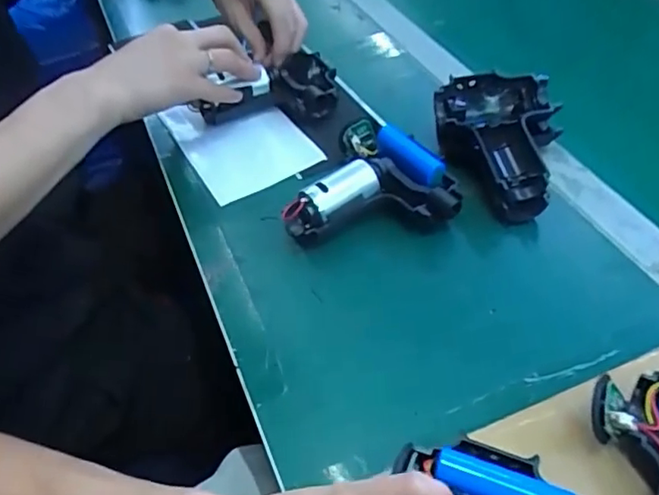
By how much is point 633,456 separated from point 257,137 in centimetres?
41.6

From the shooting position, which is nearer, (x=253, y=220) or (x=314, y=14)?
(x=253, y=220)

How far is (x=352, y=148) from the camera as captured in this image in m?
0.519

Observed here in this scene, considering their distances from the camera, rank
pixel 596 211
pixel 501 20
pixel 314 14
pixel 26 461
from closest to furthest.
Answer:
pixel 26 461 → pixel 596 211 → pixel 314 14 → pixel 501 20

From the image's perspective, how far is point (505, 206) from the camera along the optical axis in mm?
458

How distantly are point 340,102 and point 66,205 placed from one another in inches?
12.57

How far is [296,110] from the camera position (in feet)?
1.922

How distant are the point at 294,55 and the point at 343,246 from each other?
283mm

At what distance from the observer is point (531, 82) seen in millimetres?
530

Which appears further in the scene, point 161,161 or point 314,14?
point 314,14

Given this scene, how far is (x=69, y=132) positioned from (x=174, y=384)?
12.21 inches

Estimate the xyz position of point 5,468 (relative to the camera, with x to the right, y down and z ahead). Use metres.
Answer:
(-0.171, 0.116, 0.310)

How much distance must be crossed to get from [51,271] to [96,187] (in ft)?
0.350

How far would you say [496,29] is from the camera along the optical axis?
1227 millimetres

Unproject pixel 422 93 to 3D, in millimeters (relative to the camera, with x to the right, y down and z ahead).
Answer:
(104, -172, 657)

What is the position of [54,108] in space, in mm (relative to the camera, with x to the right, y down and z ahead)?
(-210, -107, 449)

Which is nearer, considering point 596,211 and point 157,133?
point 596,211

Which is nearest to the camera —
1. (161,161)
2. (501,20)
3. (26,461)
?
(26,461)

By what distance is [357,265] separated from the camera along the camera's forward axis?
45.5 centimetres

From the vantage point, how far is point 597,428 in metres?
0.332

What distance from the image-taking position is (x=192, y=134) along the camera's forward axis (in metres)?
0.610

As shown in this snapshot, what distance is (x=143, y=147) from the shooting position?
0.572 meters

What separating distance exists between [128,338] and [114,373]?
0.133 ft
